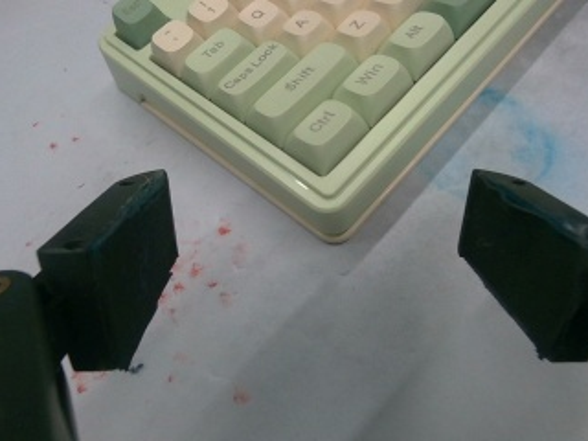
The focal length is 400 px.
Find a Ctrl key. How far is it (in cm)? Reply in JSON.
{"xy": [322, 140], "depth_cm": 12.0}
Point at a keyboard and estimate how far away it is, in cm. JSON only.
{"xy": [315, 89], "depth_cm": 13.1}
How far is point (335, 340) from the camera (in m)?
0.121
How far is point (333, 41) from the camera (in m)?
0.143
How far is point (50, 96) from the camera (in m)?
0.213
